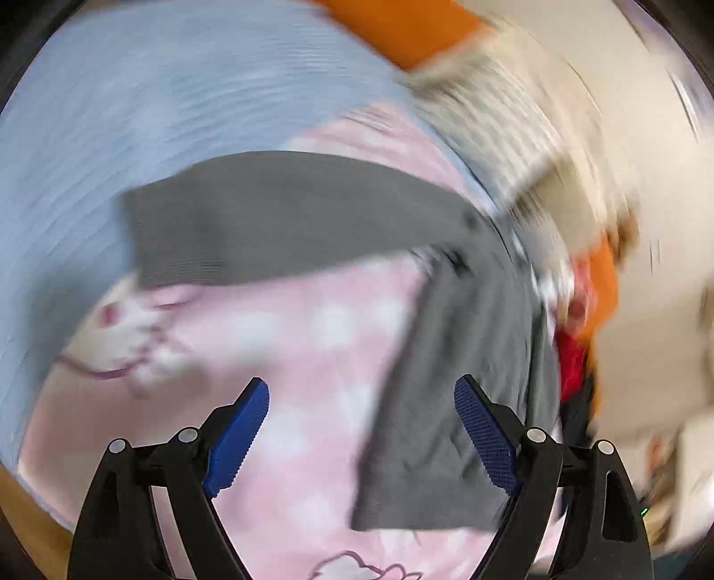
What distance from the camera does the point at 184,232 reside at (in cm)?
15.0

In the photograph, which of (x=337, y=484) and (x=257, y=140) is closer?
(x=337, y=484)

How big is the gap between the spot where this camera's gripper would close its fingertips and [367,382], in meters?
0.092

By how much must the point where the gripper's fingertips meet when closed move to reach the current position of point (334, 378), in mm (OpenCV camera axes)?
(-18, 17, 68)

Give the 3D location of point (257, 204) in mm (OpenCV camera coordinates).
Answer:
(-79, -81, 193)

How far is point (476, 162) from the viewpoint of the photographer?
66.6 centimetres

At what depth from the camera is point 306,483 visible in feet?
0.509

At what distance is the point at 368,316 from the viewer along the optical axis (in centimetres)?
24.0

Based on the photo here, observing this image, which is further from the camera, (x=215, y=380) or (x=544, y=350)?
(x=544, y=350)

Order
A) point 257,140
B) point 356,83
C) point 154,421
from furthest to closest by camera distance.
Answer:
point 356,83 → point 257,140 → point 154,421

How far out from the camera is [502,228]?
57.3cm

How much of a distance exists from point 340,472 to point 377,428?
5.0 centimetres

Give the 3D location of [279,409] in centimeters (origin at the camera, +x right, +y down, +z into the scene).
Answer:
(-5.1, 6.5, 16.3)

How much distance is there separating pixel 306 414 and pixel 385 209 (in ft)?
0.731

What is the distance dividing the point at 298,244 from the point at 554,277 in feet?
3.441

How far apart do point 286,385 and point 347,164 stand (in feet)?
0.798

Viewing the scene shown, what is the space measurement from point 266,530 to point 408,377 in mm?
179

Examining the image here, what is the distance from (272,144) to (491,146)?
26.82 inches

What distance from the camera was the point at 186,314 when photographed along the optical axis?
5.56 inches

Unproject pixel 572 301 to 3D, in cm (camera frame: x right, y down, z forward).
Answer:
(91.4, -2.8, 91.3)

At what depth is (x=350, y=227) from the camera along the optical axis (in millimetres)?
253

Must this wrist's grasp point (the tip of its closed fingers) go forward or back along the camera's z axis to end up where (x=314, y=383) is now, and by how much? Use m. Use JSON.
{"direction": "forward", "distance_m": 0.056}

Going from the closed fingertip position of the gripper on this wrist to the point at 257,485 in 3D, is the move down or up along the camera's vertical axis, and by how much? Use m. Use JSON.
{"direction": "down", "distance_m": 0.074}

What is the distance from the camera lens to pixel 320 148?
0.267 metres

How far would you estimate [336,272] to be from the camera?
0.757 feet

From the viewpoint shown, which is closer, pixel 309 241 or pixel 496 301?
pixel 309 241

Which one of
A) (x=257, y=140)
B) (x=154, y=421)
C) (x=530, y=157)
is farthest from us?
(x=530, y=157)
